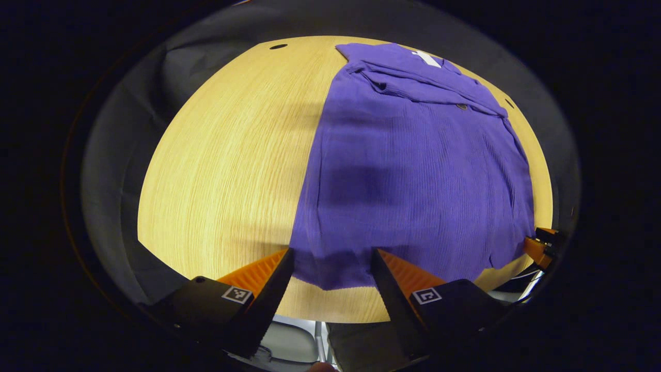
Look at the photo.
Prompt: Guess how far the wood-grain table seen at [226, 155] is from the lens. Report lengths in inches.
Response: 7.0 inches

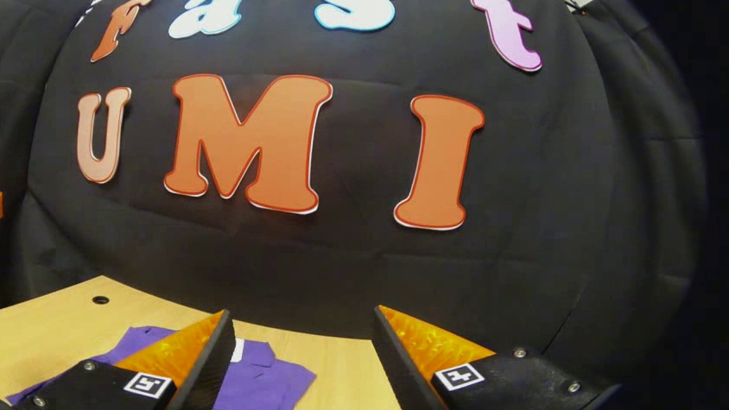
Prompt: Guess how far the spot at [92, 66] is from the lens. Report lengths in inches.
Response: 16.9 inches

